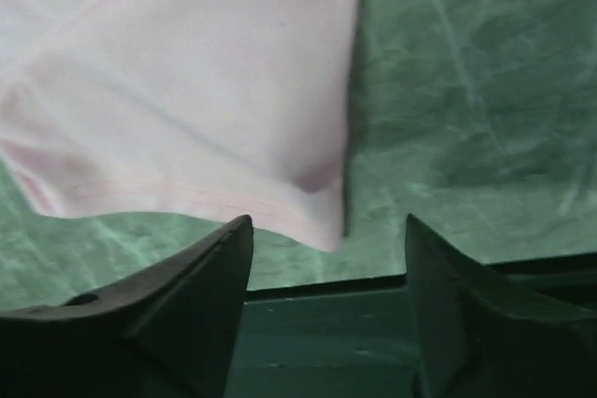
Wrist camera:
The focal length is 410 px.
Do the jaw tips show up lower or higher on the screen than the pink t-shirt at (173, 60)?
Lower.
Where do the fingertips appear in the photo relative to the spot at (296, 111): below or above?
Below.
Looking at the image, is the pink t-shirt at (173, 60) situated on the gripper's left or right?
Left.
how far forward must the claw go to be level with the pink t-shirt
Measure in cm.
4.9cm.
